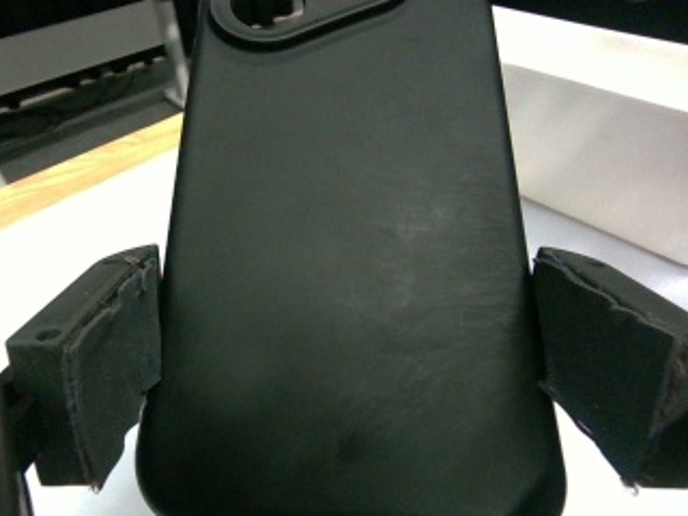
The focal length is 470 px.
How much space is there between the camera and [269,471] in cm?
7.7

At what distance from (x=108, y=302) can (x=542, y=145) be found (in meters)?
0.317

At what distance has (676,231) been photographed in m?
0.301

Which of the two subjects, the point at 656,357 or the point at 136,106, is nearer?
the point at 656,357

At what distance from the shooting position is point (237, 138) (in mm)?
96

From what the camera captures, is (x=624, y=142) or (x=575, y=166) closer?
(x=624, y=142)

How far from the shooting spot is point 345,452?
7.9cm

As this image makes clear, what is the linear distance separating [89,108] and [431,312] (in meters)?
2.120

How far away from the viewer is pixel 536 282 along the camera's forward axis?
89mm

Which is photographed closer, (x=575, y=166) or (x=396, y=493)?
(x=396, y=493)

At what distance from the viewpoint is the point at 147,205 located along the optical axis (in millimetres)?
349

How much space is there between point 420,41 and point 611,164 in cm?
24.6

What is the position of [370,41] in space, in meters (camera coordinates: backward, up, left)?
(-0.106, 0.049, -0.006)

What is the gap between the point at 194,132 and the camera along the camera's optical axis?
0.316 ft

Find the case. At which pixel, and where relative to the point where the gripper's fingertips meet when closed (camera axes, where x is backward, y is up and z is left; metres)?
(345, 216), offset (0.021, 0.016, -0.001)

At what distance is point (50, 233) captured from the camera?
12.74 inches

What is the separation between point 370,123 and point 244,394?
6.0cm

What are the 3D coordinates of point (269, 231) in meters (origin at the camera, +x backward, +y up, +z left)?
(-0.091, 0.005, 0.015)
